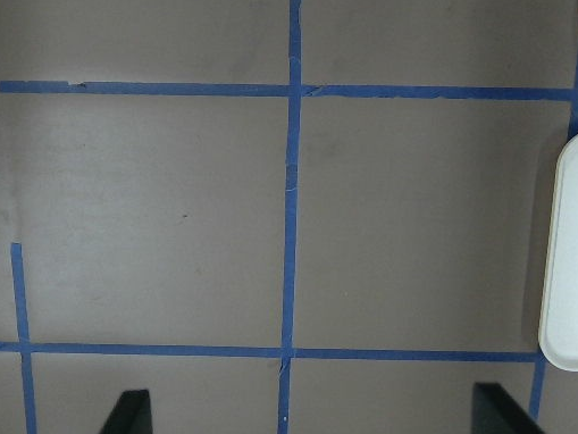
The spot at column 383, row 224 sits 47.1 centimetres from the camera.
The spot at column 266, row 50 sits 43.5 centimetres from the camera.
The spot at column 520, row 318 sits 49.5 centimetres from the camera.
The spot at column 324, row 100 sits 44.5 centimetres from the camera.
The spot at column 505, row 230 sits 47.5 centimetres from the camera.
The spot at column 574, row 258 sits 48.0 centimetres from the camera.
